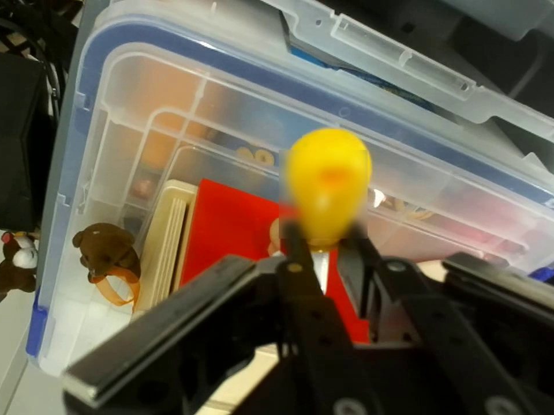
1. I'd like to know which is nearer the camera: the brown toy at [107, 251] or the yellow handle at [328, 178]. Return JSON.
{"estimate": "yellow handle"}
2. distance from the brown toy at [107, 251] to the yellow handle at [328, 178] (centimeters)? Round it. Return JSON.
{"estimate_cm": 19}
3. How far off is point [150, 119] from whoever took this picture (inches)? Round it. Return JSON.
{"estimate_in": 10}
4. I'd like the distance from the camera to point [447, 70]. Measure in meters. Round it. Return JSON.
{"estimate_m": 0.30}
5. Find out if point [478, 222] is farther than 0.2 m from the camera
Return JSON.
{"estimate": true}
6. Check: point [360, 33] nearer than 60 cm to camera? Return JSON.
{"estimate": true}
